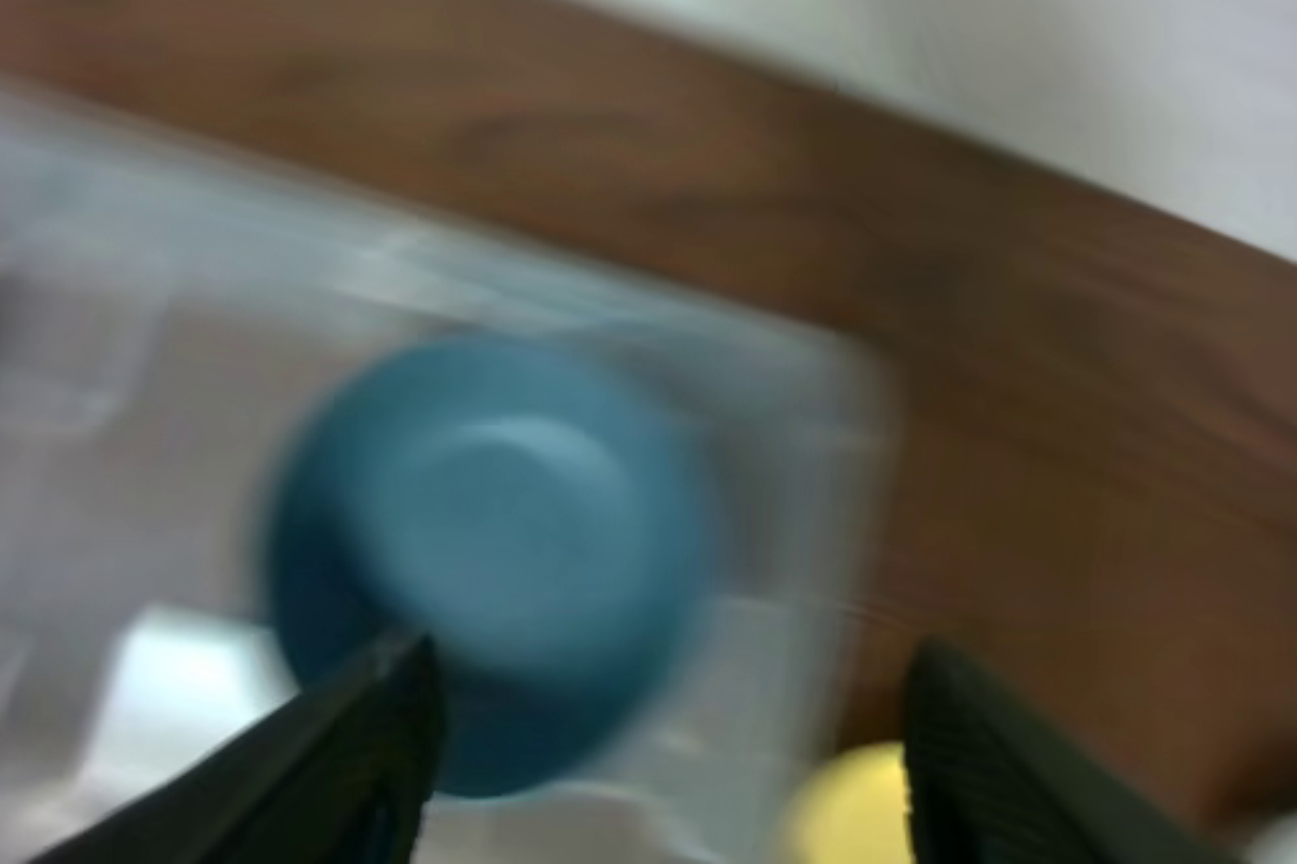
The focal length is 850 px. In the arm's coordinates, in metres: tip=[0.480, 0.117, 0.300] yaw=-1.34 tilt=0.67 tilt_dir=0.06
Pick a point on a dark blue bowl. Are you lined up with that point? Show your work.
Dark blue bowl: at (497, 520)
Where the gripper would land if lowered straight down: (577, 615)
Gap right in the image ≈ -0.037 m
Gap up in the image ≈ 0.039 m
Image right, in the arm's axes = (cos(yaw), sin(yaw)) = (cos(-1.34), sin(-1.34)) = (0.229, -0.973)
Image up, in the arm's axes = (-sin(yaw), cos(yaw)) = (0.973, 0.229)
Move = gap right × image right + gap up × image up = -0.037 × (0.229, -0.973) + 0.039 × (0.973, 0.229) = (0.029, 0.045) m
Target = tip + move = (0.480, 0.117) + (0.029, 0.045) = (0.509, 0.162) m
Length of the move = √(0.029² + 0.045²) = 0.054 m
Lined up (within 0.02 m)? 0.054 ≥ 0.02, so no
